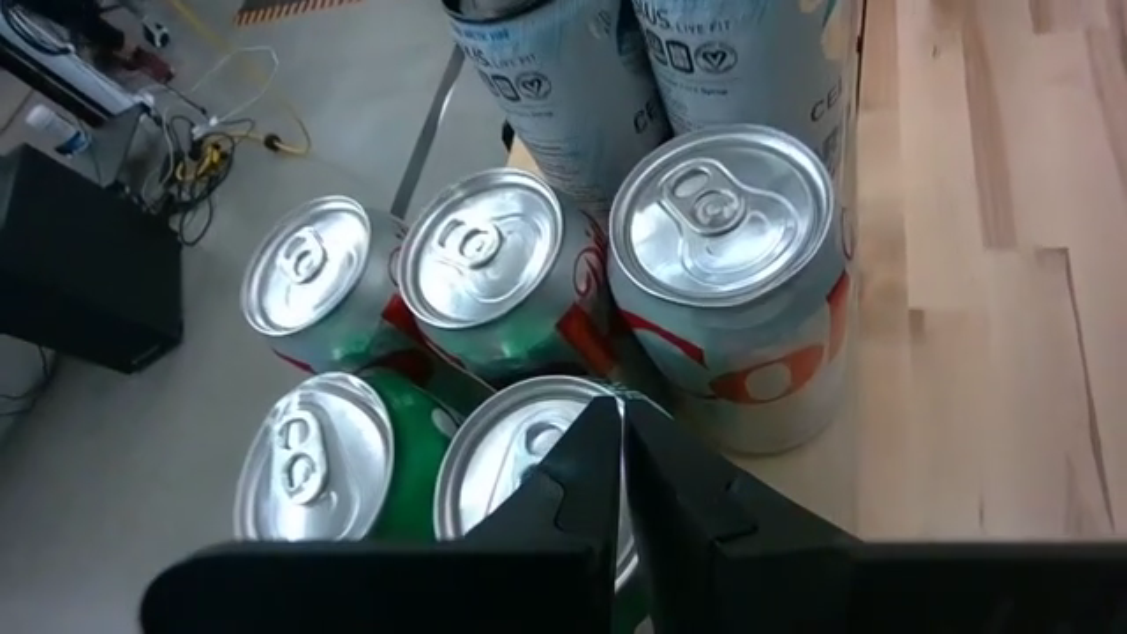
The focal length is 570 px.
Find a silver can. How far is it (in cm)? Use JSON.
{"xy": [729, 275], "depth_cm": 13.1}
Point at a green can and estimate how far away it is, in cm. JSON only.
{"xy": [342, 464], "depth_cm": 14.4}
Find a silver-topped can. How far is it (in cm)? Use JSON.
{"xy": [511, 432], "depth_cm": 12.9}
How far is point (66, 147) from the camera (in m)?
2.60
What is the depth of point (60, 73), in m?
2.45
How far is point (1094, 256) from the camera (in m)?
0.34
